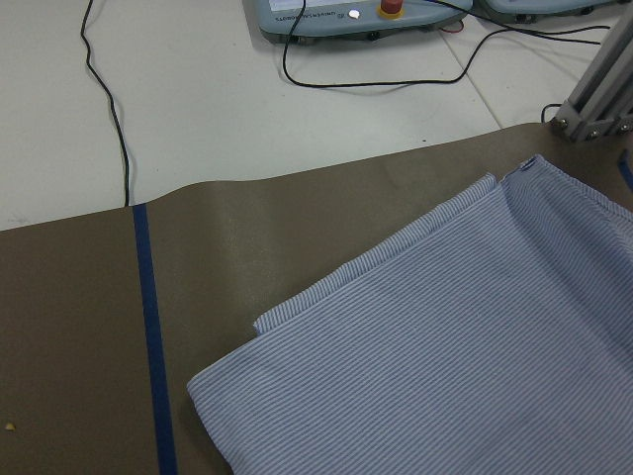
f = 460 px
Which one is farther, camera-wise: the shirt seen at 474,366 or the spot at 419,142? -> Farther: the spot at 419,142
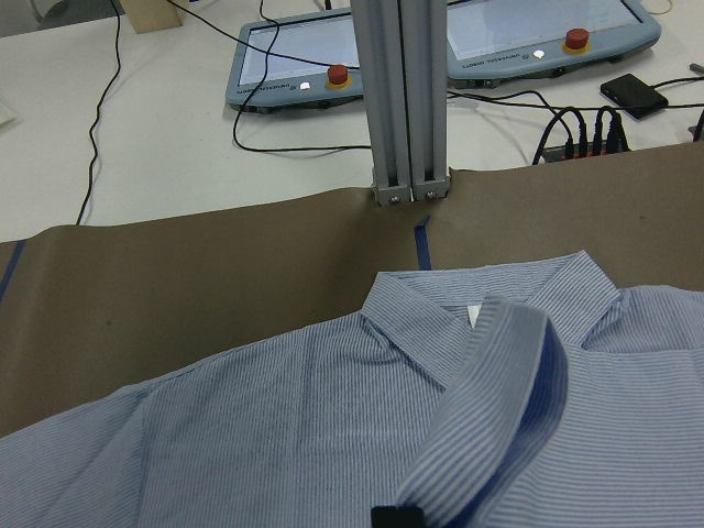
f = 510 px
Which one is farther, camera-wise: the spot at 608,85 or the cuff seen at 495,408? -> Farther: the spot at 608,85
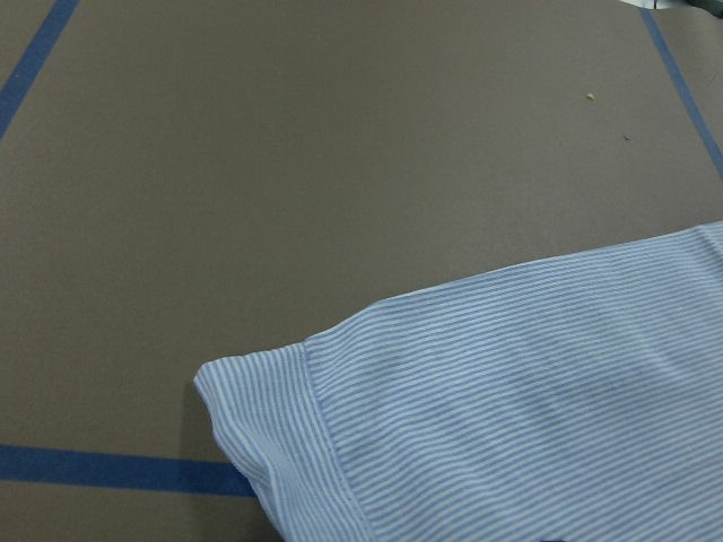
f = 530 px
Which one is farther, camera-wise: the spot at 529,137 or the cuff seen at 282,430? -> Farther: the spot at 529,137
